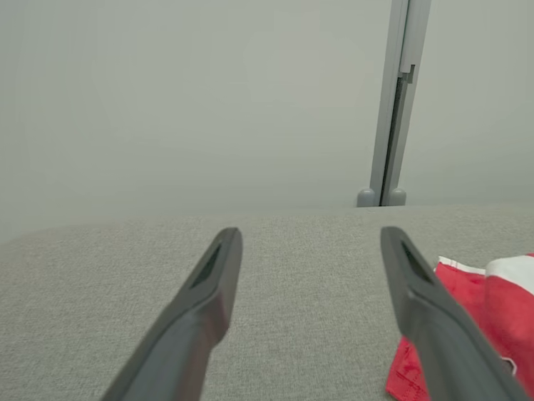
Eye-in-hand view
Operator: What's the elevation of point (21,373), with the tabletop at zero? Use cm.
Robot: It's 0.0 cm up.
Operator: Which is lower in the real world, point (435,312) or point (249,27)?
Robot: It's point (435,312).
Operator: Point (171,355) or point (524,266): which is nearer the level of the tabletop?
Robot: It's point (524,266).
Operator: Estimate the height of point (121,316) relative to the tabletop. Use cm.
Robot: Its height is 0.0 cm.
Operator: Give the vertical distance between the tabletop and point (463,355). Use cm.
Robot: It's 14.9 cm up.
